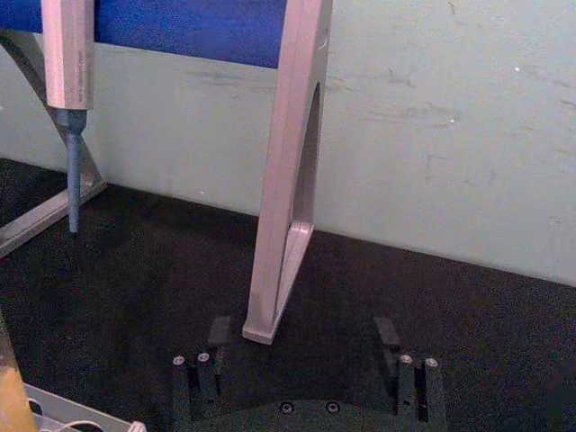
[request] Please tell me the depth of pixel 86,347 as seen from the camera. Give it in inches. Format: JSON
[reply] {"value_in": 10.8}
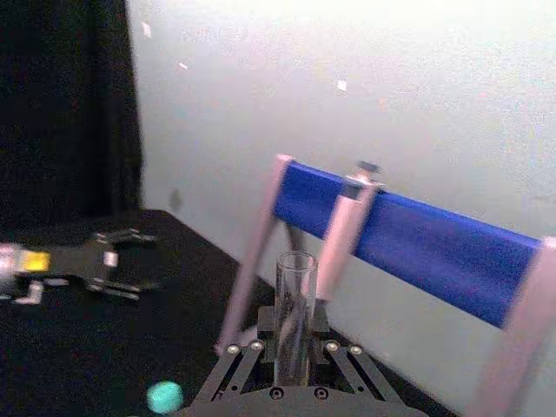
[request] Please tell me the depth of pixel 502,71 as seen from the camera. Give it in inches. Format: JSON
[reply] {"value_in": 12.6}
